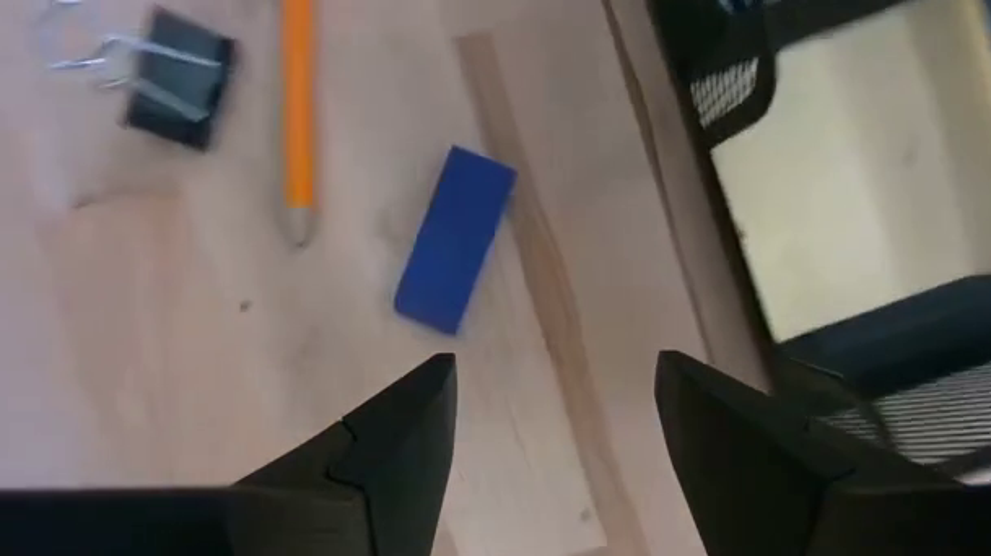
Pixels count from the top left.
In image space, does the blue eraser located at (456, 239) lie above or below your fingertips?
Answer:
above
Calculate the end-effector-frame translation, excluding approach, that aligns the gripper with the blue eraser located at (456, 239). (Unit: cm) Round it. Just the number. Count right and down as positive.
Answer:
[-3, -2]
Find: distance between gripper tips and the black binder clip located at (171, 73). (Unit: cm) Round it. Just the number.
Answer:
14
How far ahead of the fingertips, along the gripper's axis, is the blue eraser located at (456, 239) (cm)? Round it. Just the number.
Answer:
5
